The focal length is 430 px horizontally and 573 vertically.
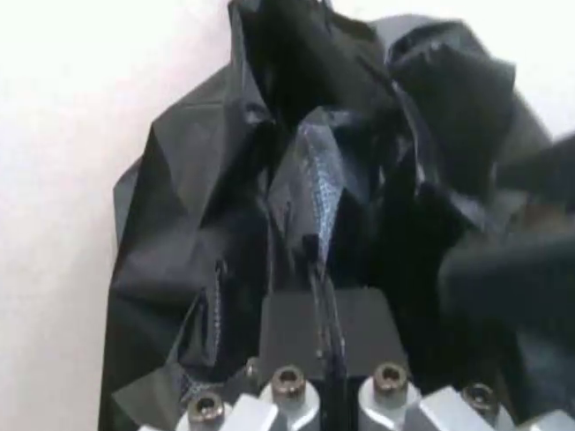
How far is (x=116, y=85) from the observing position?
273 mm

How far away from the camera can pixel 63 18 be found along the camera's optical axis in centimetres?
25.8

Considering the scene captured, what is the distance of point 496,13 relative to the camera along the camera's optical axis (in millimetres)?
389

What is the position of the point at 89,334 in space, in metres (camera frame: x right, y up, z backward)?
(-0.133, -0.060, -0.286)

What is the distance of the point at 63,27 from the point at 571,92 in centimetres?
45.4

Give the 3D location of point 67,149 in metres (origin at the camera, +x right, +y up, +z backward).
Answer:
(-0.135, 0.030, -0.264)

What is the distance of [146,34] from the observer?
0.277m

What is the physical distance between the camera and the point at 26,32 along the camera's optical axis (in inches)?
9.87

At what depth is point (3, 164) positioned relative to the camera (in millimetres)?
252

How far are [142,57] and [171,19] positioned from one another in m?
0.027

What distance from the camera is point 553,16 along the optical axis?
0.415 metres

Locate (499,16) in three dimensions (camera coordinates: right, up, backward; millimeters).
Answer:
(189, 133, -391)

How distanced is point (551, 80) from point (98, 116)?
409mm

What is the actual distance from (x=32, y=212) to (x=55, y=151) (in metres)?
0.031

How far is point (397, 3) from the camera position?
35.2cm

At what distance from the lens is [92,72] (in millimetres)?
266
